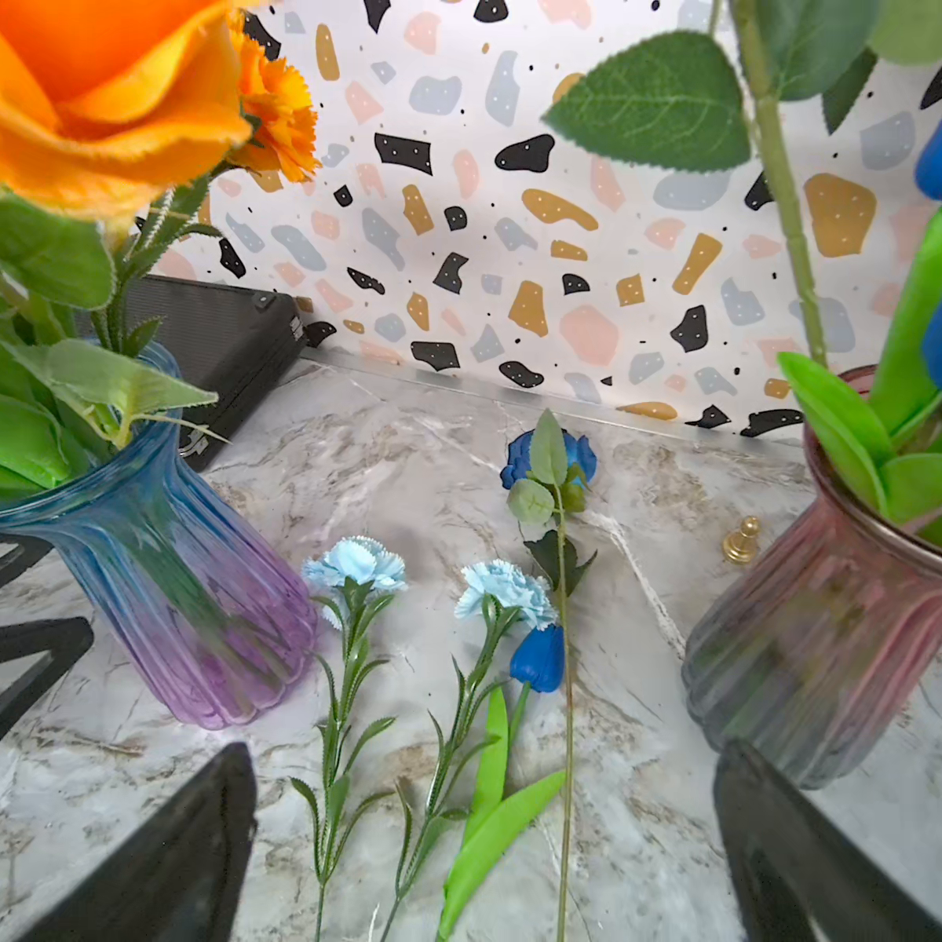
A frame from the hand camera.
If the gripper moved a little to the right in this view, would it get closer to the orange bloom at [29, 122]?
No
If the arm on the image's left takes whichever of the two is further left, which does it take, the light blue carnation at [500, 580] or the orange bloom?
The orange bloom
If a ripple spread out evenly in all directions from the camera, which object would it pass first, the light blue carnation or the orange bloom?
The orange bloom
